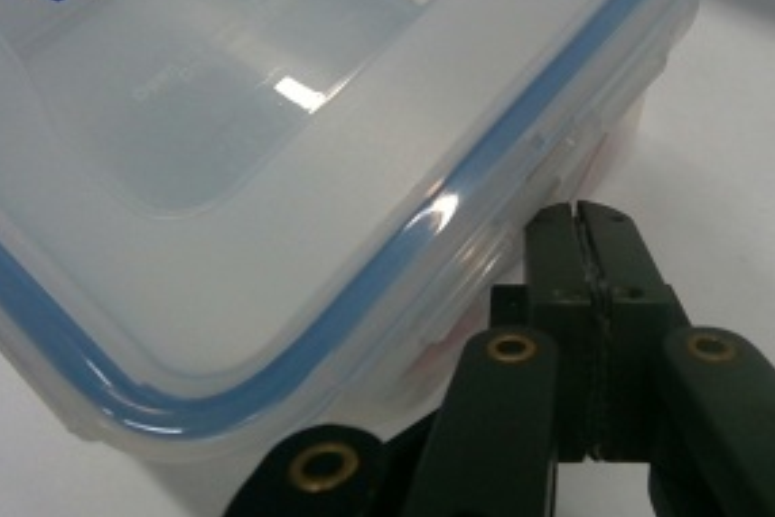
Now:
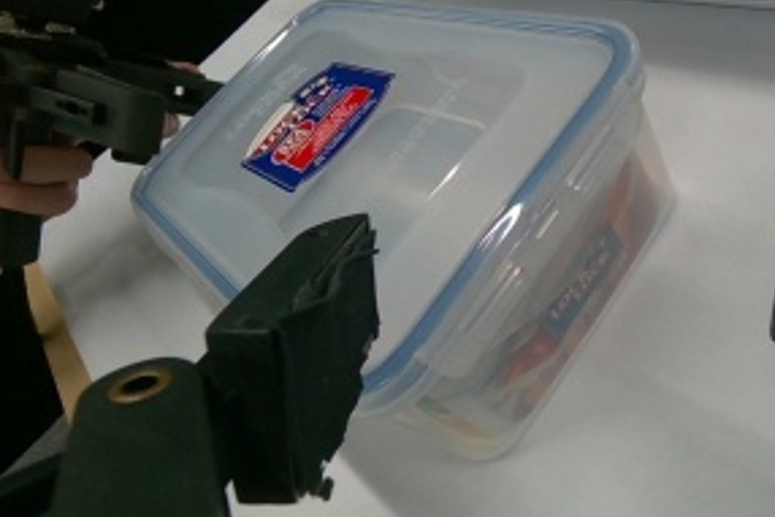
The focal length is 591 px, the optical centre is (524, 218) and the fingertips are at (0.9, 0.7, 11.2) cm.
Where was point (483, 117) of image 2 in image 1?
out of view
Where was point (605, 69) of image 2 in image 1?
out of view
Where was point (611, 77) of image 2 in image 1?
out of view
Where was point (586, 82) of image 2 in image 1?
out of view
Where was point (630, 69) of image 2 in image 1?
out of view
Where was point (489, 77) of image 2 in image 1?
out of view
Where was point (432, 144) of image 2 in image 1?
[326, 3]
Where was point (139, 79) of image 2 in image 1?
out of view
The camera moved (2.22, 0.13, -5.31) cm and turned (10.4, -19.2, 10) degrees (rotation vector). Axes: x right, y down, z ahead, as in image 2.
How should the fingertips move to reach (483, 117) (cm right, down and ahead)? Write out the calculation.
Same point in image 1: out of view, so can't triangulate
Estimated depth ≈ 16.2 cm
Right of the camera = (x − centre x) × depth / focal length = (483 − 524) × 16.2 / 591 = -1.1 cm
Down from the camera = (y − centre y) × depth / focal length = (117 − 218) × 16.2 / 591 = -2.8 cm
Offset = (right, down, depth) − fingertips = (-1.1, -2.8, 16.2) − (0.9, 0.7, 11.2) = (-2.0, -3.5, 5.0) cm
Would the fingertips close on that exact spot? no
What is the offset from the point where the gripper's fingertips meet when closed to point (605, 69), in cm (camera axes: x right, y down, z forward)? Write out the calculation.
Same point in image 1: out of view, so can't triangulate
Estimated depth ≈ 15.3 cm
Right of the camera = (x − centre x) × depth / focal length = (605 − 524) × 15.3 / 591 = 2.1 cm
Down from the camera = (y − centre y) × depth / focal length = (69 − 218) × 15.3 / 591 = -3.9 cm
Offset = (right, down, depth) − fingertips = (2.1, -3.9, 15.3) − (0.9, 0.7, 11.2) = (1.2, -4.6, 4.1) cm
Would the fingertips close on that exact spot? no
